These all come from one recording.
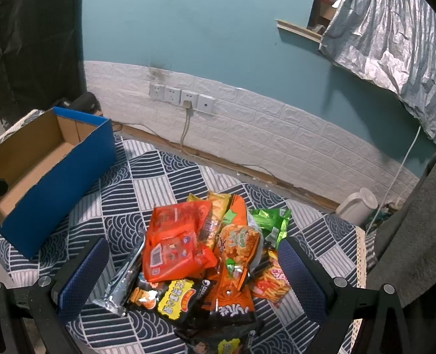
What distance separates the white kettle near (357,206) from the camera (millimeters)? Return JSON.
{"estimate_mm": 729}
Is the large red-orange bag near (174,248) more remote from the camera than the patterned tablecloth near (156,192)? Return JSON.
{"estimate": false}
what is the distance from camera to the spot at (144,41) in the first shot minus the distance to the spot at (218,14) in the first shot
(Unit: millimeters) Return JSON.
{"estimate_mm": 143}
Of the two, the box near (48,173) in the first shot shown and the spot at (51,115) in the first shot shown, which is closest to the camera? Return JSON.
{"estimate": "box near (48,173) in the first shot shown"}
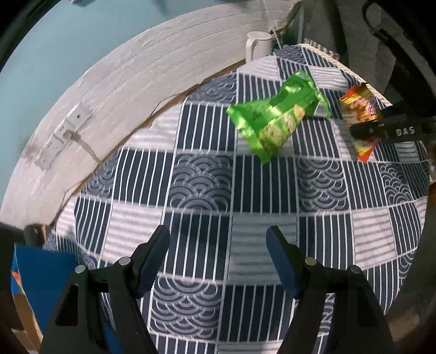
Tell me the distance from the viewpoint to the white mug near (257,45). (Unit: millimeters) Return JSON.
{"estimate_mm": 538}
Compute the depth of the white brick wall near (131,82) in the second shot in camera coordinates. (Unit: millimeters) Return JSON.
{"estimate_mm": 501}
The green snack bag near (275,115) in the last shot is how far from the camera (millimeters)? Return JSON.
{"estimate_mm": 165}
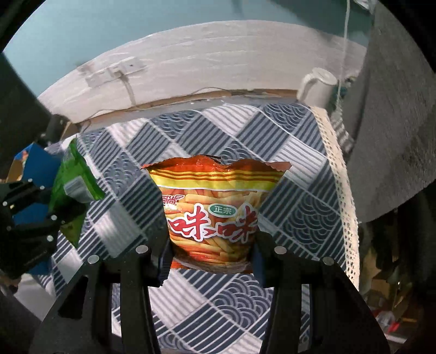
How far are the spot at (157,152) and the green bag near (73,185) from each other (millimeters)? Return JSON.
{"estimate_mm": 172}
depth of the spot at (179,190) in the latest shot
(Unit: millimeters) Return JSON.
{"estimate_mm": 84}
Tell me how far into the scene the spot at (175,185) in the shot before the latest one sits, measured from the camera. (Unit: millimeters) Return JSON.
{"estimate_mm": 185}
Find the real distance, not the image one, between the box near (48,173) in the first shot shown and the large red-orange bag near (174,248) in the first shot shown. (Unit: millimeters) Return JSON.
{"estimate_mm": 224}
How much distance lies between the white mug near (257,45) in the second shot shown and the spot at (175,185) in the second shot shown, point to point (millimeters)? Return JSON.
{"estimate_mm": 746}
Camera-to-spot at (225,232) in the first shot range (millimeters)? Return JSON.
{"estimate_mm": 252}
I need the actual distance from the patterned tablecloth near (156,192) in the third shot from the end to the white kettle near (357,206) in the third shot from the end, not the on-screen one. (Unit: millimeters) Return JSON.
{"estimate_mm": 815}
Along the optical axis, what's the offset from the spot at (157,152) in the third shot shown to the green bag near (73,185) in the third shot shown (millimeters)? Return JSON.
{"estimate_mm": -159}
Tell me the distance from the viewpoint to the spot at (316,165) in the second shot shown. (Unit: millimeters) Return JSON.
{"estimate_mm": 181}
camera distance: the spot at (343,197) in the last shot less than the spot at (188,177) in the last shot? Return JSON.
{"estimate": false}
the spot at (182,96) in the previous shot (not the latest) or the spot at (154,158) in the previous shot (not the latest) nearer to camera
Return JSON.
{"estimate": "spot at (154,158) in the previous shot (not the latest)"}
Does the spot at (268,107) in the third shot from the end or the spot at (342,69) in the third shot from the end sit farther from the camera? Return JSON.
{"estimate": "spot at (268,107) in the third shot from the end"}
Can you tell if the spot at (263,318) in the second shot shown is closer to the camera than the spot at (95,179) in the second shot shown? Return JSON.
{"estimate": true}
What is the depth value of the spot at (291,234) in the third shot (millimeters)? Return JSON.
{"estimate_mm": 208}
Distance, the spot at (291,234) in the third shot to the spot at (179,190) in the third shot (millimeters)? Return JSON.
{"estimate_mm": 195}
